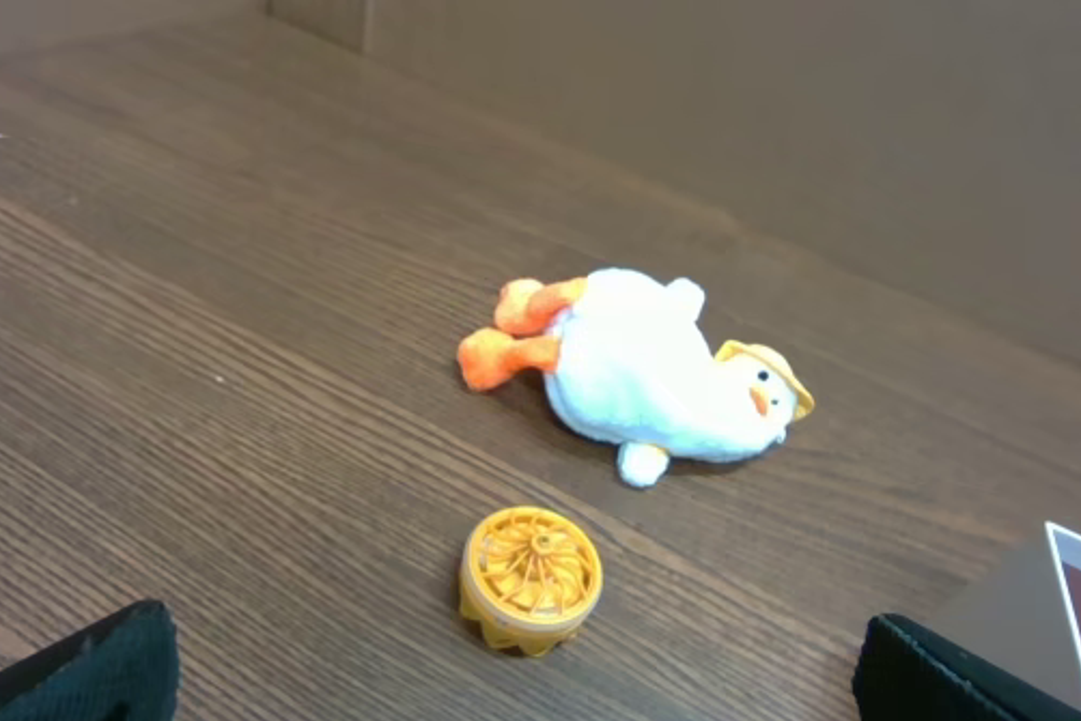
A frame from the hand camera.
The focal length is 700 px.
The span of the yellow round toy from edge to edge is 5.0 centimeters.
Of the yellow round toy and the white plush duck, the lower depth value goes to the yellow round toy.
